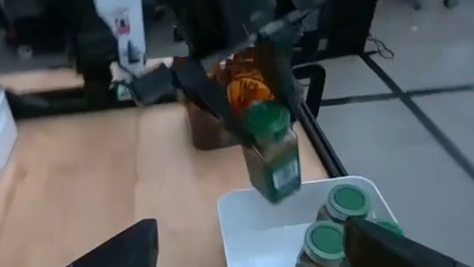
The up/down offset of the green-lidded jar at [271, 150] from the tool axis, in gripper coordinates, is 3.6 centimeters down.
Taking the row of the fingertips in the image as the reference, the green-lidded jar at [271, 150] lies above it.
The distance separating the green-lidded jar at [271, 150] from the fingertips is 21.1 centimeters.
